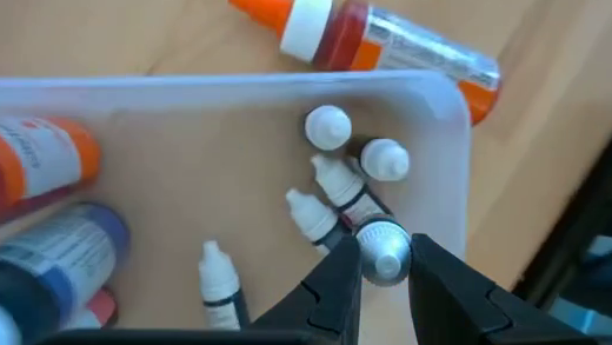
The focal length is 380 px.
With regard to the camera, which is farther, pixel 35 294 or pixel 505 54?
pixel 505 54

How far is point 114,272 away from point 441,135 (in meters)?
0.160

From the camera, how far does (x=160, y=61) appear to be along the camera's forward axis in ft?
0.573

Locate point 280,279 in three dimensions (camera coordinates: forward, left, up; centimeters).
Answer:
(19.8, 1.3, -5.6)

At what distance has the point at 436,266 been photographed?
0.260 ft

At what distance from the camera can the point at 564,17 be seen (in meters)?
0.200

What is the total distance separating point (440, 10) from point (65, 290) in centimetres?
19.9

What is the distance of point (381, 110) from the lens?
188mm

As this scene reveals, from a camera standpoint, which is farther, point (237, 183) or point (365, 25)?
point (237, 183)

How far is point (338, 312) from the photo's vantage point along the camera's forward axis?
0.062 meters

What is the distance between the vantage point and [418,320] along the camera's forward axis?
8.5cm

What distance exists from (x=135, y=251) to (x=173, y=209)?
0.027 m

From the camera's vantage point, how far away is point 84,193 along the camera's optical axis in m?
0.177

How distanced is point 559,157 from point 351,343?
20.5 cm

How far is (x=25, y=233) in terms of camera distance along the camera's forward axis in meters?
0.135

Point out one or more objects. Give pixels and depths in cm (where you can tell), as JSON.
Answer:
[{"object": "clear tray", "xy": [454, 103]}, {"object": "small food coloring bottle", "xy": [383, 252], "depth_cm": 9.6}, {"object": "red bottle", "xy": [367, 38], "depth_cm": 15.3}]

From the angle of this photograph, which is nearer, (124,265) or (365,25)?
(365,25)

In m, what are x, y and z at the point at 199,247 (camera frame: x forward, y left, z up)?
(0.189, 0.051, -0.037)
